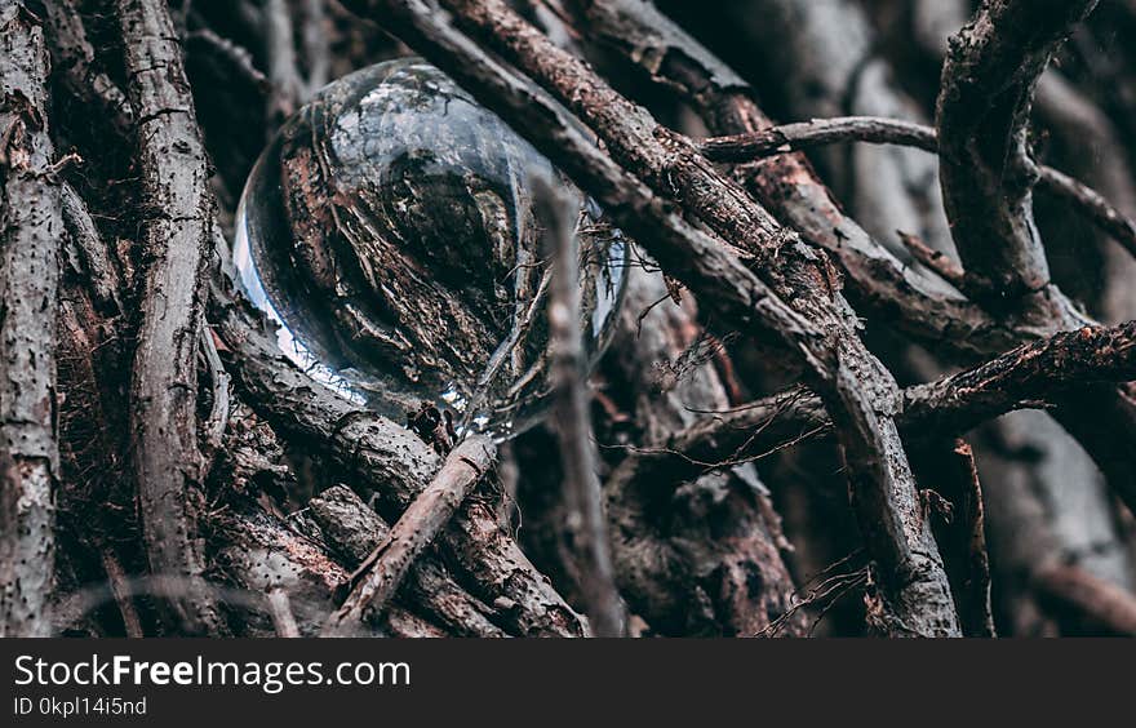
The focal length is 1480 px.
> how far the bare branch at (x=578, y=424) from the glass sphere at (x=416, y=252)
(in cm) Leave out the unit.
10.0
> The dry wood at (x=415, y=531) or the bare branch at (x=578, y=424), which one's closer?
bare branch
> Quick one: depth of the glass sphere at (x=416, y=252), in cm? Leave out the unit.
31.7
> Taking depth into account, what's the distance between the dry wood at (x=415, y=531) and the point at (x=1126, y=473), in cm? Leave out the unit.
17.7
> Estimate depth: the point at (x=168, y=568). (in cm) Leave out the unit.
29.0
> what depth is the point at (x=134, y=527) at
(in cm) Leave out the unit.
30.1
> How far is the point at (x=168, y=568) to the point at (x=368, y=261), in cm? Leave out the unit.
7.7
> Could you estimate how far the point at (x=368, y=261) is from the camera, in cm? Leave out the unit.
31.7
